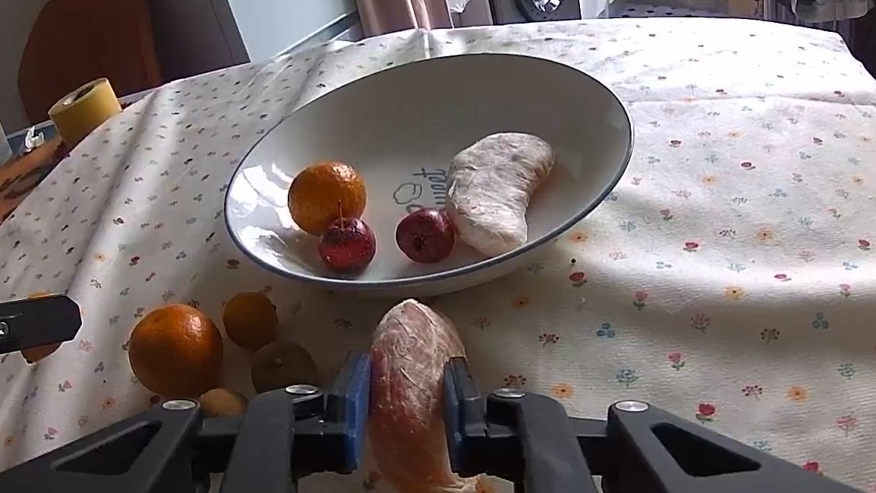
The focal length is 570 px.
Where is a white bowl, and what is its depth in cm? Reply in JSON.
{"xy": [396, 124], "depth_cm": 34.9}
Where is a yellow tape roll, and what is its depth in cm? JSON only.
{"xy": [92, 104], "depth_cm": 53.4}
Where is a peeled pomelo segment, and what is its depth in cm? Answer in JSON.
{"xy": [414, 344], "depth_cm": 13.4}
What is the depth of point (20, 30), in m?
1.08
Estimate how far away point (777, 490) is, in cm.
5.6
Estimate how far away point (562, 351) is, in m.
0.21
